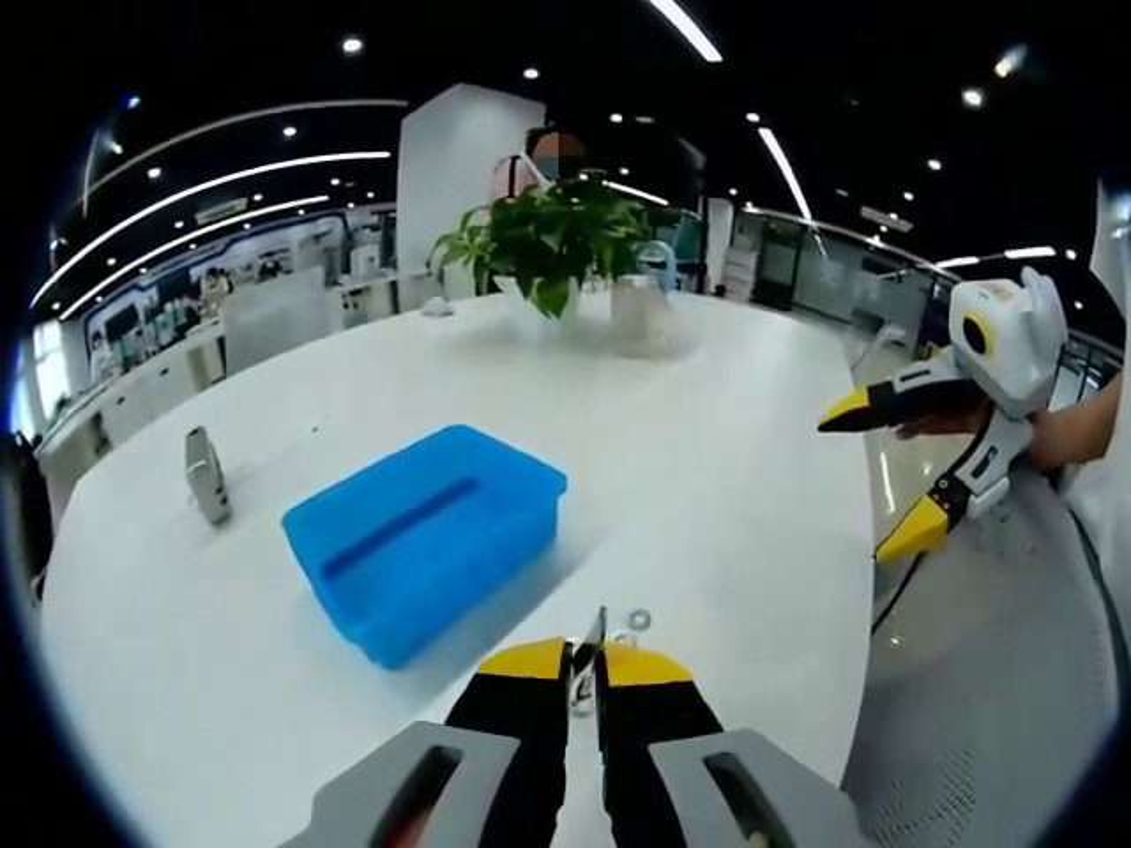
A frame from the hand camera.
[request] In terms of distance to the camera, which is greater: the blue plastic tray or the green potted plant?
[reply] The green potted plant.
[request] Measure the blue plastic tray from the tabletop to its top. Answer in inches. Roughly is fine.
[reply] 2in.
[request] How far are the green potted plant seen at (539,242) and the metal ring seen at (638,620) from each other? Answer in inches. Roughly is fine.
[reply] 22in.
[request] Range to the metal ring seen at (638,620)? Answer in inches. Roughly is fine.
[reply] 9in.
